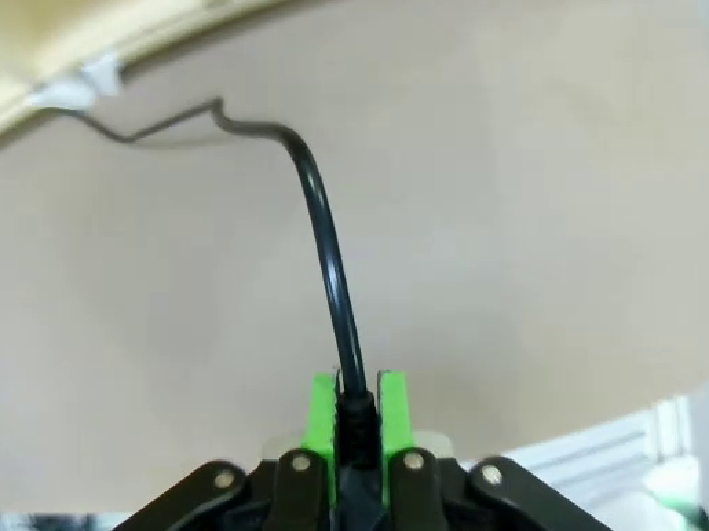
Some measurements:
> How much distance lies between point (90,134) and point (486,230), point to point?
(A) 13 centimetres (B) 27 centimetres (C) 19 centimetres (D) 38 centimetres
D
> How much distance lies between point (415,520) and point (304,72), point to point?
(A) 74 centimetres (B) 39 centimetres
B
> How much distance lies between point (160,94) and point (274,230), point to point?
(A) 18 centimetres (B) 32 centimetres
A
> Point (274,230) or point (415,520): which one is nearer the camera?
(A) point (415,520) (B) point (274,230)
A
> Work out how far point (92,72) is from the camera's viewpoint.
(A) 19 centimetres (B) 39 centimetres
B
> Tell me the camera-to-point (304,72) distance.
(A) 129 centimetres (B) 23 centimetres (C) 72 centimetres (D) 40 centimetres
D
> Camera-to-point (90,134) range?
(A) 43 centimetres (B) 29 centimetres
A
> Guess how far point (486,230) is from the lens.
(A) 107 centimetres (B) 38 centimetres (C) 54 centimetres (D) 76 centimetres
B
